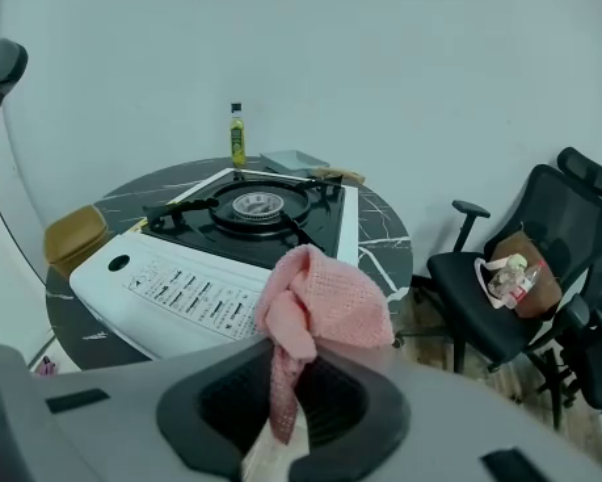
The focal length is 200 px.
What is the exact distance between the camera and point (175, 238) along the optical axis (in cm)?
18.2

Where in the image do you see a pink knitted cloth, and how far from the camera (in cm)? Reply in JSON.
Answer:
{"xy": [318, 296], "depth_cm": 10.1}

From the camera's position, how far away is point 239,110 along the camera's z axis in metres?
0.58

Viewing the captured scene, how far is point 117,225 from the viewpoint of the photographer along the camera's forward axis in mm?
323

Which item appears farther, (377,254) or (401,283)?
(377,254)

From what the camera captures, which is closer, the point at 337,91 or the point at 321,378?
the point at 321,378

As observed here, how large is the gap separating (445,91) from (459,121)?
0.466 feet

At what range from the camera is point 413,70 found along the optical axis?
588 mm

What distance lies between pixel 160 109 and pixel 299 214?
0.99 meters

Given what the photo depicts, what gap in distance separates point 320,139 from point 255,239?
0.84m

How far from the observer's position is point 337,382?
6.9 cm

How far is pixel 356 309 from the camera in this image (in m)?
0.10

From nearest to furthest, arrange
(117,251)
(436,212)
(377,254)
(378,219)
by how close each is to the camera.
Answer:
(117,251) < (377,254) < (378,219) < (436,212)

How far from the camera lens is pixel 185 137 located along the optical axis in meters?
0.88

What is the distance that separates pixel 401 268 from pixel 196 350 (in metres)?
0.30

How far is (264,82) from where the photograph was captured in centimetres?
76.3

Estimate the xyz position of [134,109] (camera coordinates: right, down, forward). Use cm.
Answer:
(-69.7, -55.5, 58.5)

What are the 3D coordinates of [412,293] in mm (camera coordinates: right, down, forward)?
(721, 338, 1169)

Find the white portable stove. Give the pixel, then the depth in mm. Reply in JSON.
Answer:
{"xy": [185, 285], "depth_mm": 137}
